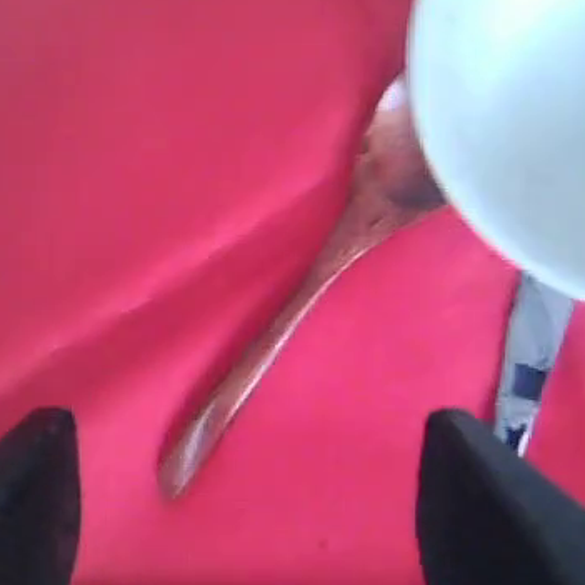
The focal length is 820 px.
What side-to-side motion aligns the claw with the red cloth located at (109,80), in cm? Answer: 5.3 cm left
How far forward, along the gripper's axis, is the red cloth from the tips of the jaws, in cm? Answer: 22.9 cm
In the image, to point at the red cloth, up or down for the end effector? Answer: Up
